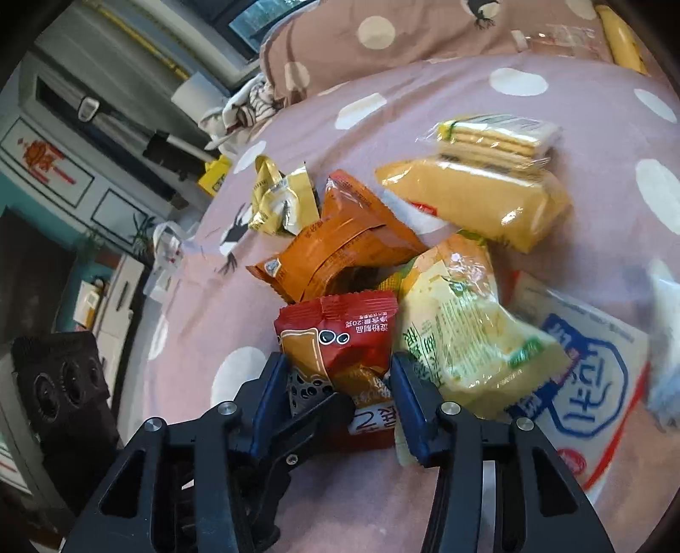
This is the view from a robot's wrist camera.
point column 276, row 215 depth estimate (m) = 0.19
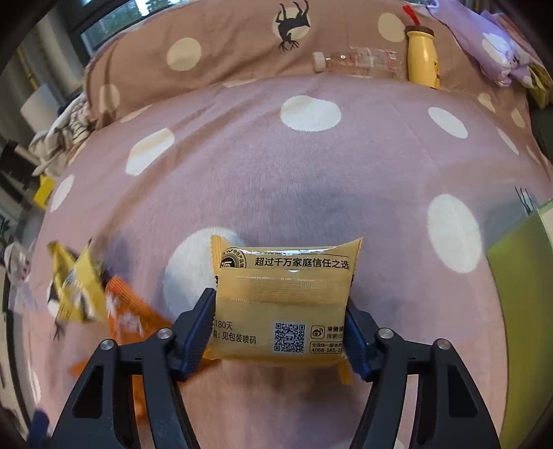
point column 166, row 209 depth estimate (m) = 0.16
